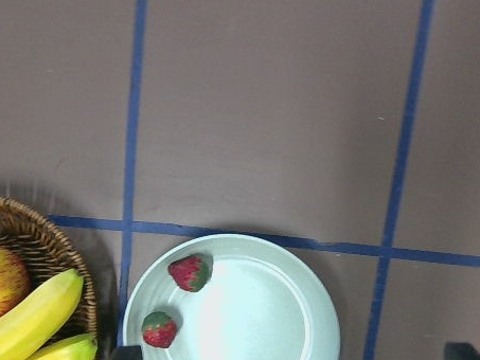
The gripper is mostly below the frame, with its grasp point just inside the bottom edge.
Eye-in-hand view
1. Horizontal alignment with the plate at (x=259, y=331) requires moving which way, left or right?
left
2. What's the along-axis gap between the gripper tips and the plate?
11.2in
